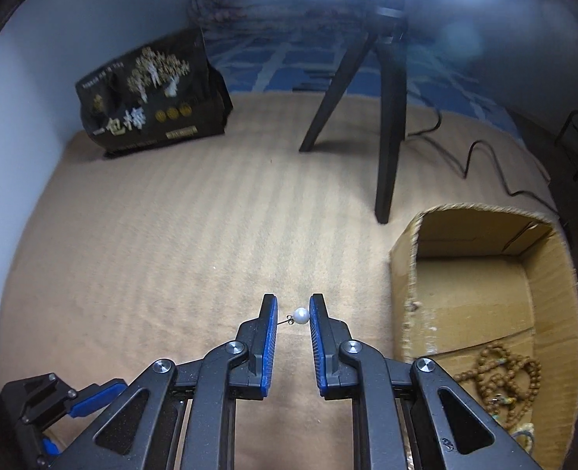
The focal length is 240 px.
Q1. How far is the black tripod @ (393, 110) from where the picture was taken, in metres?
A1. 0.146 m.

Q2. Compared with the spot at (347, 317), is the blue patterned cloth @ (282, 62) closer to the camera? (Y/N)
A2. N.

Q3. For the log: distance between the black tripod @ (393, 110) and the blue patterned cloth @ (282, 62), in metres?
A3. 0.420 m.

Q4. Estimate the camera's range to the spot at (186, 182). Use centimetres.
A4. 24.5 cm.

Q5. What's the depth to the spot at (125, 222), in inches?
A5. 9.0 in.

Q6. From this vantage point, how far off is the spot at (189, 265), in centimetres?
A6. 19.4 cm.

